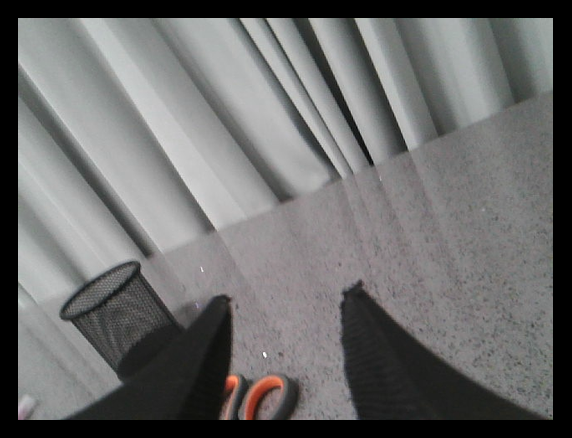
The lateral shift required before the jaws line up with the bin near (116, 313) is 0.170 metres to the left.
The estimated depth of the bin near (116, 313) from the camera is 0.415 metres.
